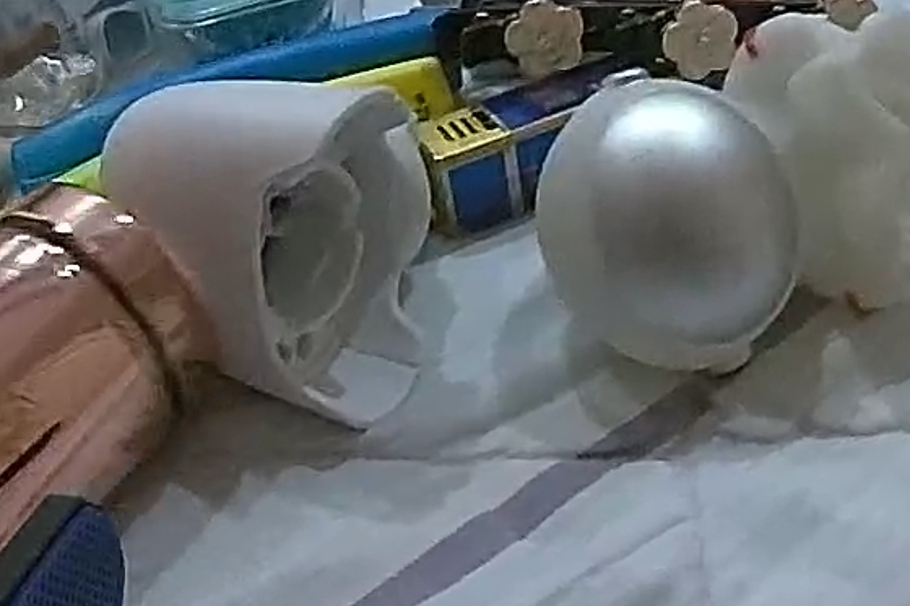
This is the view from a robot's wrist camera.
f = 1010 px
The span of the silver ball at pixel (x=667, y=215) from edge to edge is 4.3 cm.
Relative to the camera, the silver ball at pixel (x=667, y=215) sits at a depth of 14.7 cm.
